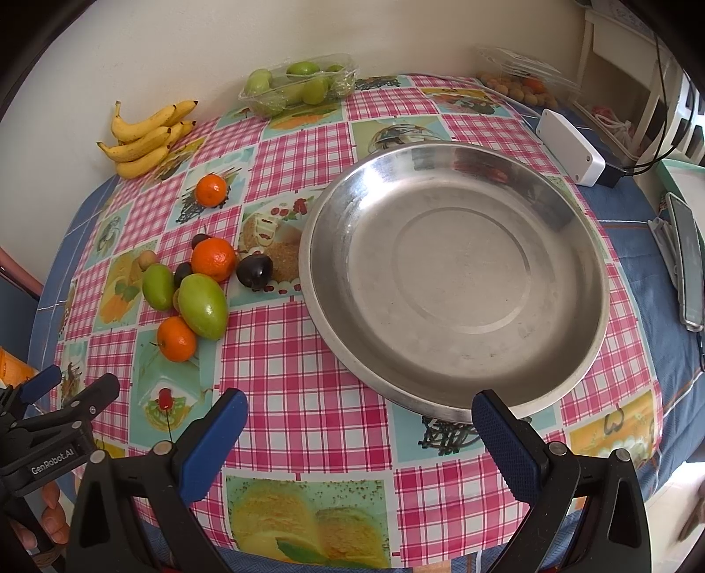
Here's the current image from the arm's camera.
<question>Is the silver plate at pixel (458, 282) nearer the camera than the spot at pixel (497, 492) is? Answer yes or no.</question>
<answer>No</answer>
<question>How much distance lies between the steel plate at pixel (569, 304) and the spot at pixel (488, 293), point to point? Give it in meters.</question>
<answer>0.071 m</answer>
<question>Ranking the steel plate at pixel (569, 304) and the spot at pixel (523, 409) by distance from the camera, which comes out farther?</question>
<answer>The steel plate at pixel (569, 304)</answer>
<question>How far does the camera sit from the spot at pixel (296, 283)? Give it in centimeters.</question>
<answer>21.0 cm</answer>
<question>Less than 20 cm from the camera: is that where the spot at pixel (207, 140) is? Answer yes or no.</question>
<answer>No</answer>
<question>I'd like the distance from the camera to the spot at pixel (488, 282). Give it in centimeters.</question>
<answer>18.9 cm</answer>
